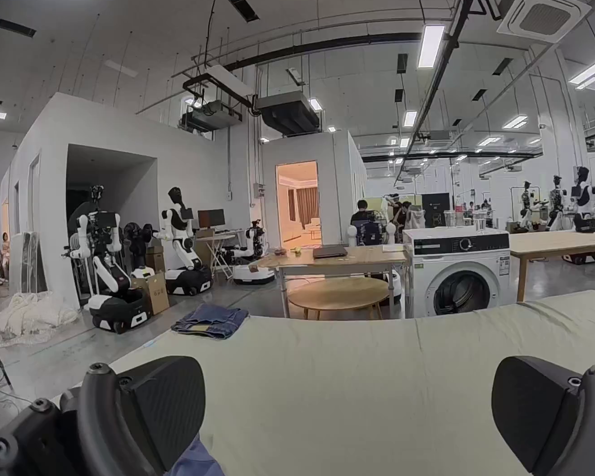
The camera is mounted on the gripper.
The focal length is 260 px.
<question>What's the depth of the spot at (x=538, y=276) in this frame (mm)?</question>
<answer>2427mm.</answer>
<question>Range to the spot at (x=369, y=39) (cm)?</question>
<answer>301.1cm.</answer>
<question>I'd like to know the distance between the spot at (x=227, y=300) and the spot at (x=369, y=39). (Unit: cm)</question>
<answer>424.1cm.</answer>
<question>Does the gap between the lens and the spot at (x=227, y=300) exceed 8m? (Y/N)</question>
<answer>N.</answer>
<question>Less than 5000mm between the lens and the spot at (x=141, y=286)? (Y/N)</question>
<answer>Y.</answer>
